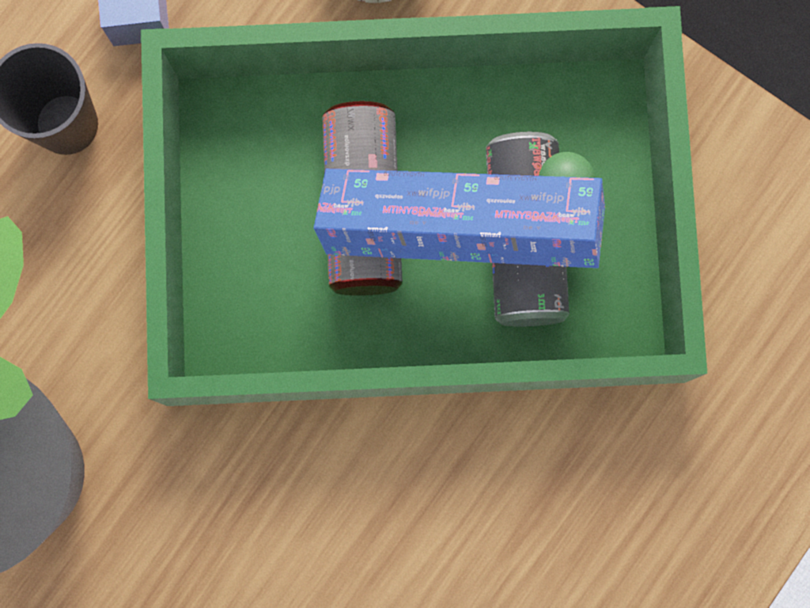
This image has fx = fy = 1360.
From one end to the other, the box at (462, 217) is roughly 19.1 cm.
From the image, the width of the box at (462, 217) is estimated at 5.9 cm.
